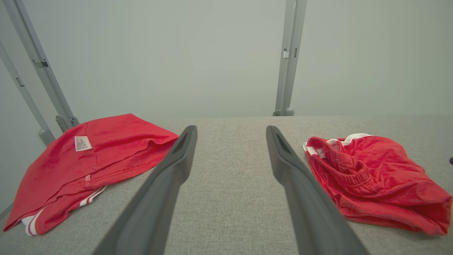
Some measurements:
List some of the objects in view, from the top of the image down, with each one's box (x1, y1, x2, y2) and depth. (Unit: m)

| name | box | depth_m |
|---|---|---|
| red shirt | [4, 114, 178, 235] | 0.303 |
| red shirt | [304, 134, 452, 235] | 0.214 |

